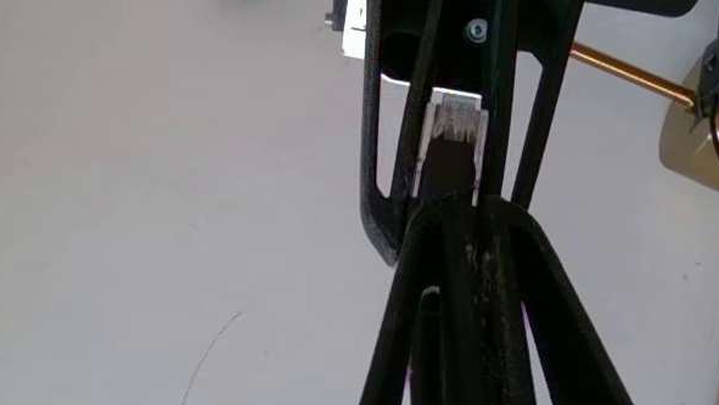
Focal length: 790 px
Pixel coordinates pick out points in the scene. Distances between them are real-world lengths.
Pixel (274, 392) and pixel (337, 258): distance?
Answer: 4.4 inches
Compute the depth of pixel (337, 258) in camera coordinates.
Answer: 23.8 inches
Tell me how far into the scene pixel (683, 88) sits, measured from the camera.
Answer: 25.5 inches
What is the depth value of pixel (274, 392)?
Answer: 22.0 inches
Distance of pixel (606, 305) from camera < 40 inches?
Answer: yes
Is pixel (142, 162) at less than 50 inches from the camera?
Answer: yes
